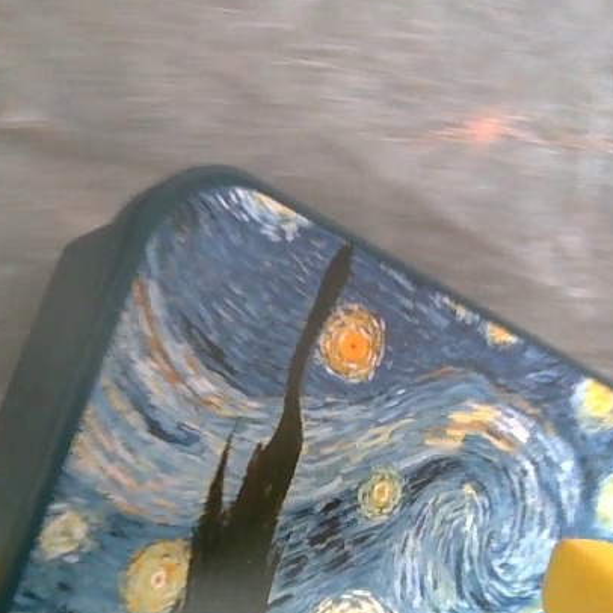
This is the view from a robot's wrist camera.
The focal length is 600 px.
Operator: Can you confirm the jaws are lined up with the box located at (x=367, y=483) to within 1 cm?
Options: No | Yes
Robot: No
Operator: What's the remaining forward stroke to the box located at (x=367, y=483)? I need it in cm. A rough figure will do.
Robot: 1 cm
